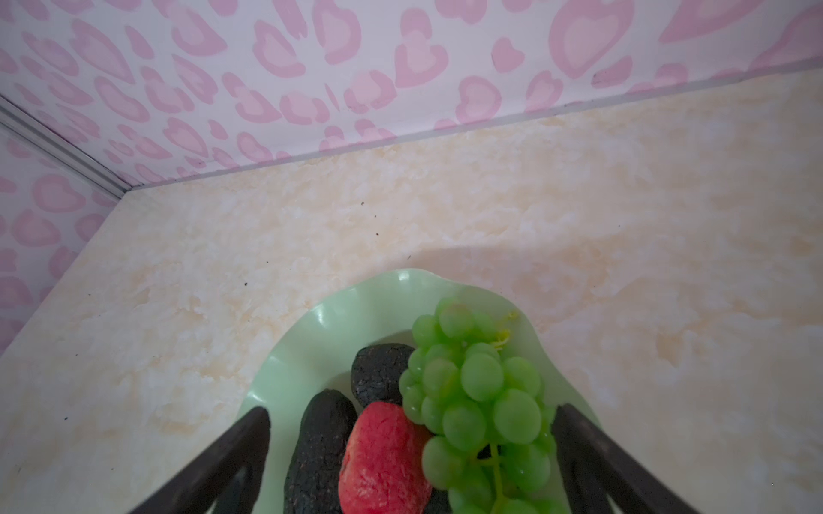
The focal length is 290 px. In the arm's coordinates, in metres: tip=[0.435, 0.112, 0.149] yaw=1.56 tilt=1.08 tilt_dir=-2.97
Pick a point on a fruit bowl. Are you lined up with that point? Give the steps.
Fruit bowl: pixel (370, 313)
Where the gripper would land if it went straight down: (439, 432)
Gap right in the image ≈ -0.059 m
Gap up in the image ≈ 0.079 m
Image right, in the arm's axes = (cos(yaw), sin(yaw)) = (cos(1.56), sin(1.56)) = (0.011, 1.000)
Image up, in the arm's axes = (-sin(yaw), cos(yaw)) = (-1.000, 0.011)
Move = gap right * image right + gap up * image up = -0.059 * (0.011, 1.000) + 0.079 * (-1.000, 0.011) = (-0.080, -0.058) m
Target = tip + move = (0.435, 0.112) + (-0.080, -0.058) = (0.355, 0.054) m
Length of the move = sqrt((-0.080)^2 + (-0.058)^2) = 0.099 m
Lined up (within 0.02 m)? 0.099 >= 0.02, so no
